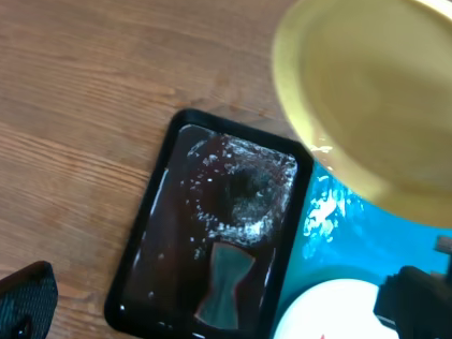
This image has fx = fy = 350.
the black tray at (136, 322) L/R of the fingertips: left
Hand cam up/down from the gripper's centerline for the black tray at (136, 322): down
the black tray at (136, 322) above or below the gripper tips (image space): below
